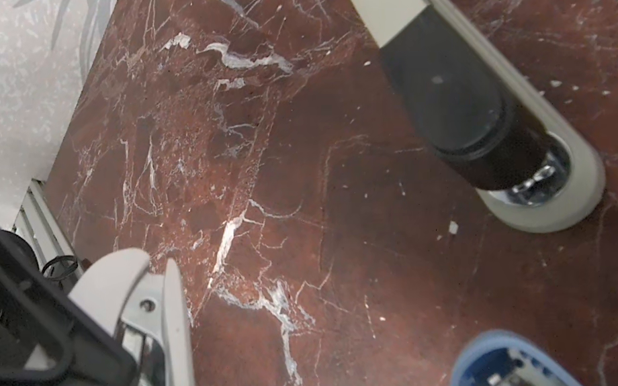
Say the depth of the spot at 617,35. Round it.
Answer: 20 centimeters.
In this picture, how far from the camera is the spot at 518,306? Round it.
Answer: 20 centimeters.
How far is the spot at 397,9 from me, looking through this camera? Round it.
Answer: 20 centimeters.
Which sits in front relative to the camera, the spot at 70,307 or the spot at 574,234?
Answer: The spot at 70,307.
